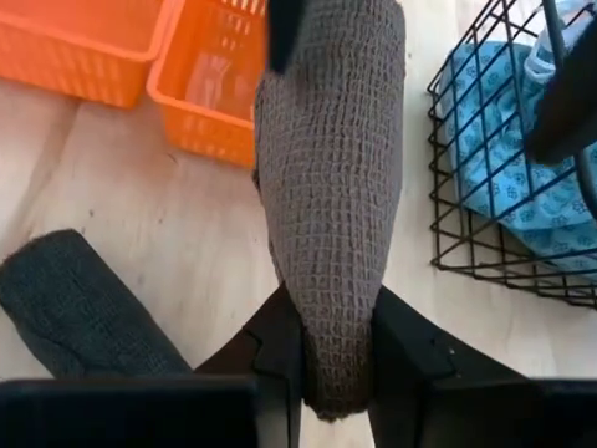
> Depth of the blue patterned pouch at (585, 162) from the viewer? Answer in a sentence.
It's roughly 15.8cm from the lens.
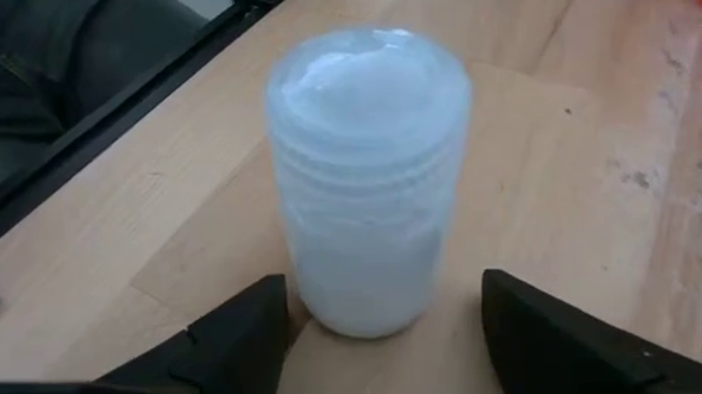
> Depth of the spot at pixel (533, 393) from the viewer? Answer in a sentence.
It's roughly 8.0cm from the lens.
